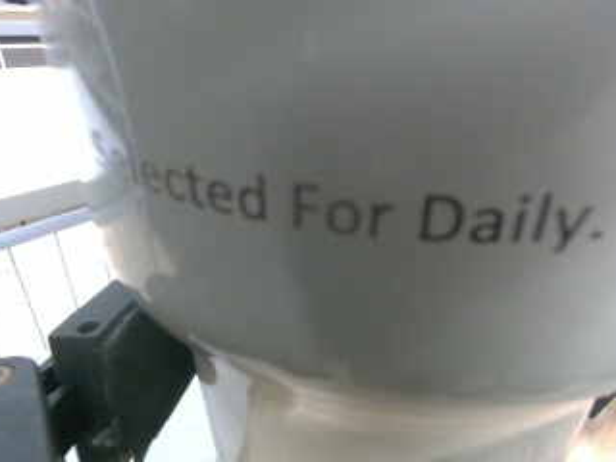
Pixel 85,389 is at a depth of three inches.
